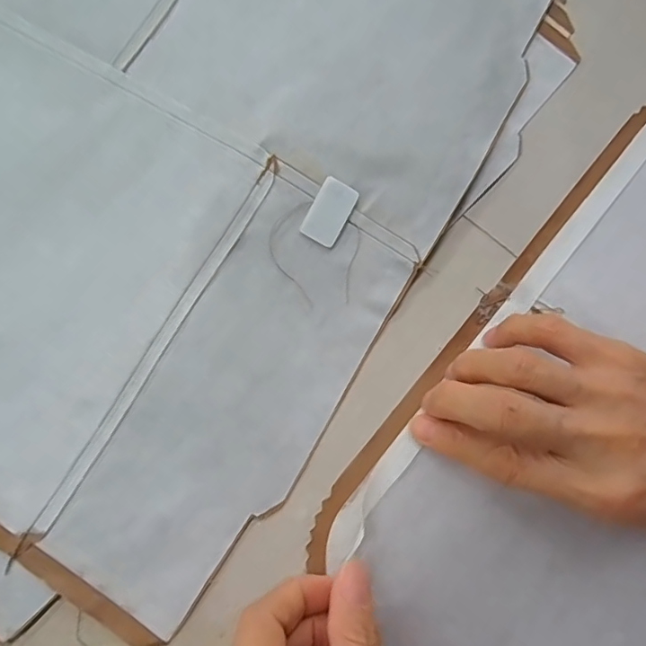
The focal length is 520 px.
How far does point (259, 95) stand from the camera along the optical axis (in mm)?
266

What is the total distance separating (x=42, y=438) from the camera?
0.799ft

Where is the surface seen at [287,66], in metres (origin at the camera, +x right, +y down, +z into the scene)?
(-0.018, -0.131, 0.268)

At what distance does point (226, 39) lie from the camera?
272 millimetres

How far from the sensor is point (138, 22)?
10.99 inches

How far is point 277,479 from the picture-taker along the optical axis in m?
0.244

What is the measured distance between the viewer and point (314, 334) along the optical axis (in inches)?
10.25

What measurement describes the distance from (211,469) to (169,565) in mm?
45

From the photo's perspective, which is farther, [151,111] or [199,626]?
[151,111]

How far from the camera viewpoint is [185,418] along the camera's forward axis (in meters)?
0.246

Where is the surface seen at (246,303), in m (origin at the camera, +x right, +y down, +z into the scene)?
(-0.037, -0.010, 0.256)

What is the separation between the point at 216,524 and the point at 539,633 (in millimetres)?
152

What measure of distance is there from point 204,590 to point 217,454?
6.0 centimetres

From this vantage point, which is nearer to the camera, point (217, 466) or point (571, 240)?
point (217, 466)

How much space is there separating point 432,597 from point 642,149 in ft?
0.860

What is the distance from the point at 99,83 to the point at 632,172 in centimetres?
28.8

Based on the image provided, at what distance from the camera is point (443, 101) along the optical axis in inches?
10.95

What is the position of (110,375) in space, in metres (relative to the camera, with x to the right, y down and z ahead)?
(-0.100, 0.025, 0.249)

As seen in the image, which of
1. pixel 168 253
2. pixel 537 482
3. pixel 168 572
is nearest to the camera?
pixel 537 482

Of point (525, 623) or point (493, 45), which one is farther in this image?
point (493, 45)

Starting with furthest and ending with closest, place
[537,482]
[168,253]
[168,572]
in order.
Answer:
[168,253]
[168,572]
[537,482]

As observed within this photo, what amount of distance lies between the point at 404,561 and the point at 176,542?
10.4 cm

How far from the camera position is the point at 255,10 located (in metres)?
0.274
